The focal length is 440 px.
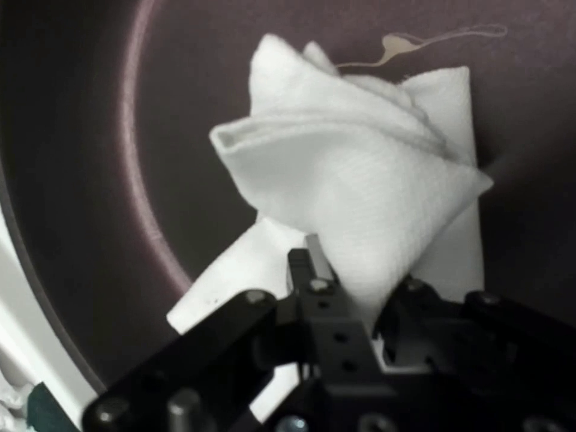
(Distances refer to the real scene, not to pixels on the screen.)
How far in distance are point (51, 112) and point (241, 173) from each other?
0.392ft

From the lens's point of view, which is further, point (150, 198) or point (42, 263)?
point (150, 198)

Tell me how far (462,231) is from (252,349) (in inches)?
3.68

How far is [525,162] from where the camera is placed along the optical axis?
16.6 centimetres

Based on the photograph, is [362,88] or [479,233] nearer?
[362,88]

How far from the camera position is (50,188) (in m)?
0.215

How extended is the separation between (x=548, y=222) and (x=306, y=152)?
0.094 m

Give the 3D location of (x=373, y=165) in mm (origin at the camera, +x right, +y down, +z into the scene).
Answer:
(26, -15, 135)

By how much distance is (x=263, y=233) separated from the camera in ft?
0.588

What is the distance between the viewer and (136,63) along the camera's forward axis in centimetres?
21.8

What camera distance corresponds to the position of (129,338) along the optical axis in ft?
0.715

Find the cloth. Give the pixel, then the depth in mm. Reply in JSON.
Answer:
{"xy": [352, 174], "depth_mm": 139}

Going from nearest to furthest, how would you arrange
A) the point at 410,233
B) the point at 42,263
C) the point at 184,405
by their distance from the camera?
1. the point at 184,405
2. the point at 410,233
3. the point at 42,263

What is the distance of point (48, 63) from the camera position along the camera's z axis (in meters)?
0.202

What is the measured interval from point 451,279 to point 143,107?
0.166 meters

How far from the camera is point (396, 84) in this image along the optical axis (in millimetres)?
176

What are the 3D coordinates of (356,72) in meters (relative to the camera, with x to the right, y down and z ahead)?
(0.027, -0.058, 0.180)

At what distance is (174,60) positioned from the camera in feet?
0.691
